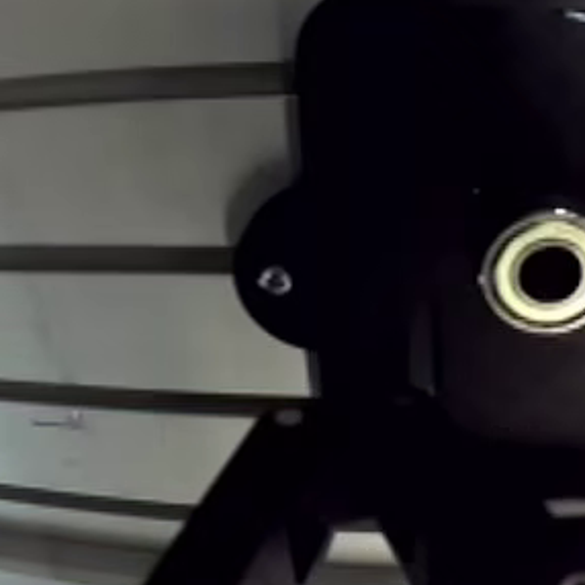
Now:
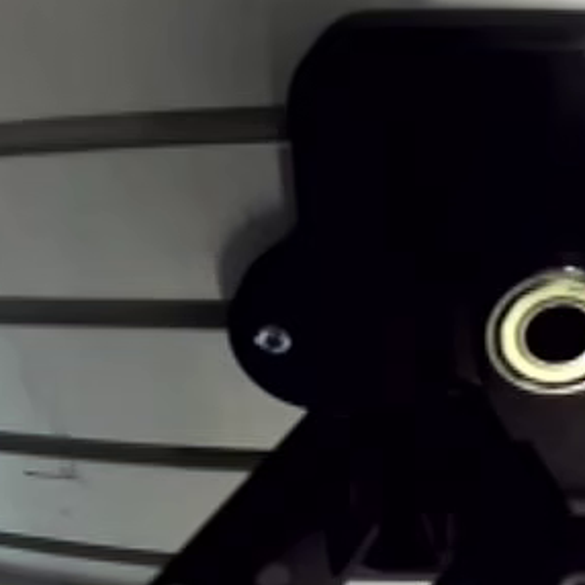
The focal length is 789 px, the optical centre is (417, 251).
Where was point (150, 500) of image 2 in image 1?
[150, 447]
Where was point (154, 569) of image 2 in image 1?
[152, 521]
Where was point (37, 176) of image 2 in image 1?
[56, 128]
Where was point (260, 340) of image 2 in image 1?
[263, 282]
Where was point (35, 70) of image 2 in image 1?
[59, 28]
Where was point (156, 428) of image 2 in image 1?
[159, 374]
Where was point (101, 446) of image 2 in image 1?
[105, 394]
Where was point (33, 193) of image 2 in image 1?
[52, 144]
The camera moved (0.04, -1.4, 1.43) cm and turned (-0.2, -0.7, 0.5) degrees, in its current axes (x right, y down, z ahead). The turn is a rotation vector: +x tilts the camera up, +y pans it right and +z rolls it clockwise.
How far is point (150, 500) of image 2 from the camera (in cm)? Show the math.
Same point in image 1: (150, 447)
Lens distortion: too large to triangulate
Estimated depth ≈ 22.8 cm
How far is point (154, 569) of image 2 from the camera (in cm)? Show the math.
Same point in image 1: (152, 521)
Lens distortion: too large to triangulate
Estimated depth ≈ 24.7 cm
